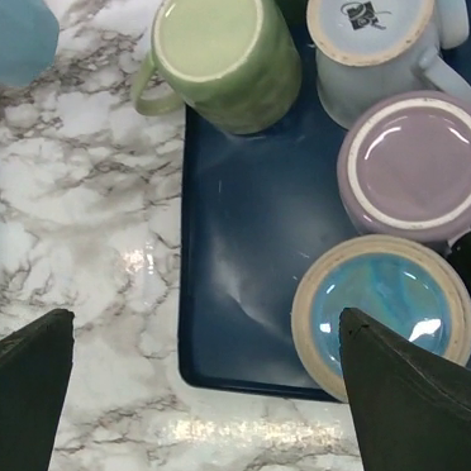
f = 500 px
[request] Discarding the one that sits higher in the picture, which of the pale green mug near 223,51 or the light blue faceted mug near 389,277 is kept?
A: the light blue faceted mug B: the pale green mug
[reply] A
[request] Is a rightward move in the image the correct choice for getting from the pale green mug near 223,51 to the light blue faceted mug near 389,277?
A: no B: yes
[reply] B
[request] After a left-right flip of the image, is the light blue faceted mug near 389,277 to the left or right of the pale green mug near 223,51?
A: left B: right
[reply] A
